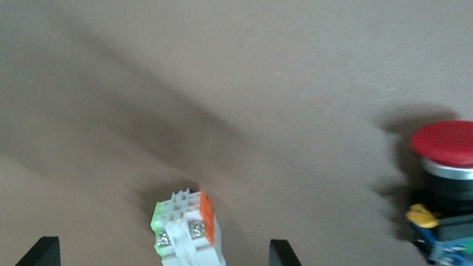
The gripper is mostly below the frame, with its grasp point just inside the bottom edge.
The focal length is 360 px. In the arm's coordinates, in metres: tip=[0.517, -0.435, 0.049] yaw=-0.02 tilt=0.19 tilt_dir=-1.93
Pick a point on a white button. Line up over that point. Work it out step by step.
White button: pixel (190, 246)
Going straight down, the gripper lands at: (170, 235)
Offset right in the image ≈ 0.010 m
Offset up in the image ≈ -0.007 m
Image right, in the arm's axes = (cos(yaw), sin(yaw)) = (cos(-0.02), sin(-0.02)) = (1.000, -0.020)
Image up, in the arm's axes = (-sin(yaw), cos(yaw)) = (0.020, 1.000)
Move = offset right × image right + offset up × image up = 0.010 × (1.000, -0.020) + (-0.007) × (0.020, 1.000) = (0.010, -0.007) m
New position = tip + move = (0.517, -0.435) + (0.010, -0.007) = (0.527, -0.442) m
Distance to move = √(0.010² + (-0.007)²) = 0.012 m
Lined up before the move (within 0.02 m)? 0.012 < 0.02, so yes
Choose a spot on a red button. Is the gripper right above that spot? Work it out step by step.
Red button: pixel (450, 182)
Going straight down, the gripper lands at: (170, 235)
Offset right in the image ≈ 0.138 m
Offset up in the image ≈ 0.029 m
Image right, in the arm's axes = (cos(yaw), sin(yaw)) = (cos(-0.02), sin(-0.02)) = (1.000, -0.020)
Image up, in the arm's axes = (-sin(yaw), cos(yaw)) = (0.020, 1.000)
Move = offset right × image right + offset up × image up = 0.138 × (1.000, -0.020) + 0.029 × (0.020, 1.000) = (0.139, 0.026) m
New position = tip + move = (0.517, -0.435) + (0.139, 0.026) = (0.656, -0.409) m
Distance to move = √(0.139² + 0.026²) = 0.141 m
Lined up (within 0.02 m)? 0.141 ≥ 0.02, so no
